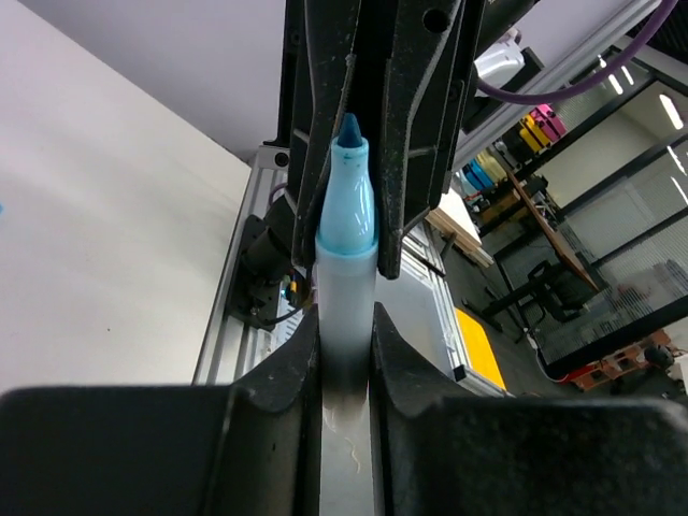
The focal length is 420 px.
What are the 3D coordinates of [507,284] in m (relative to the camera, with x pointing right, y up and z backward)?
(1.693, -0.266, -4.512)

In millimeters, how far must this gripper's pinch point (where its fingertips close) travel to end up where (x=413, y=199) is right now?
49

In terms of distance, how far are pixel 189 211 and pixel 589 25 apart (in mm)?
758

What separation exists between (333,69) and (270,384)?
86 millimetres

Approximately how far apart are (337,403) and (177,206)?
506mm

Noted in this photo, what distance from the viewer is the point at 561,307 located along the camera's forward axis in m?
3.904

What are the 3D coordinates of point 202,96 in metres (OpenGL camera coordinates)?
(-0.259, 0.287, -0.735)

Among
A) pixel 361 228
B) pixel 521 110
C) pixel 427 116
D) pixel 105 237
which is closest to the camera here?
pixel 361 228

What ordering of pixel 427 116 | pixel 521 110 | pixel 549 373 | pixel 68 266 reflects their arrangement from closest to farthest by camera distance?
pixel 427 116 → pixel 68 266 → pixel 521 110 → pixel 549 373

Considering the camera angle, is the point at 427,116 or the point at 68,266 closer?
the point at 427,116

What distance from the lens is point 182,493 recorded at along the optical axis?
3.5 cm

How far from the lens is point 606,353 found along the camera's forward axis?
3911 millimetres

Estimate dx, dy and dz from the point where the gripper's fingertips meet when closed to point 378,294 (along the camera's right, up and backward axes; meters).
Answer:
(0.057, -0.048, -0.663)

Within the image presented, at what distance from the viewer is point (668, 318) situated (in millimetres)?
3648

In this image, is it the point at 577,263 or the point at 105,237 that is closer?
the point at 105,237

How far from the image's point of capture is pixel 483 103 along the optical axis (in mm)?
487

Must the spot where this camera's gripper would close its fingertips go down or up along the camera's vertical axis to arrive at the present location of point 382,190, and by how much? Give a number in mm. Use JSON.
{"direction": "up", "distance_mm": 35}

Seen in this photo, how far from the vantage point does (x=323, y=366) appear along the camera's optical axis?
4.62 inches

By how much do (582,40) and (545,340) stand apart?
161.27 inches

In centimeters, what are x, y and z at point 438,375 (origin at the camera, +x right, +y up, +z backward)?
(1.8, -2.4, -8.5)

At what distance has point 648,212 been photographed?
409.5 cm

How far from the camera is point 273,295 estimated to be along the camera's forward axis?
1.893 ft

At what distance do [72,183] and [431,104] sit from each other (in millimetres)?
462

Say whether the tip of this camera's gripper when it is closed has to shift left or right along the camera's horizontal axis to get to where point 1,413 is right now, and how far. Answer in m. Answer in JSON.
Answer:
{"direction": "left", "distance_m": 0.027}

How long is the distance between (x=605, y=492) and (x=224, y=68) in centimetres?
79.3

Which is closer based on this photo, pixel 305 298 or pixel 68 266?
pixel 68 266

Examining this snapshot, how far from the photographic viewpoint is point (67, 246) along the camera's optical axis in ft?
1.358
